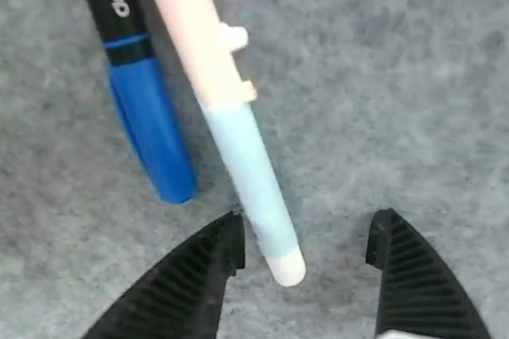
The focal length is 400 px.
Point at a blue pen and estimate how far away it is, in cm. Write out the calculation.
Pixel: (141, 96)
Edges: (110, 89), (160, 73)
Size in pixels = sqrt((160 - 110)**2 + (89 - 73)**2) = 52 px
Real size ~ 1.3 cm
Distance from the camera = focal length * real size / size in pixels = 400 * 1.3 / 52 = 10.0 cm
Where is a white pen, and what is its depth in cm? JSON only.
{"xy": [205, 42], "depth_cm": 9.2}
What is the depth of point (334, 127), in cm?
10.9
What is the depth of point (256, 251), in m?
0.132
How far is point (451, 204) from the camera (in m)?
0.118
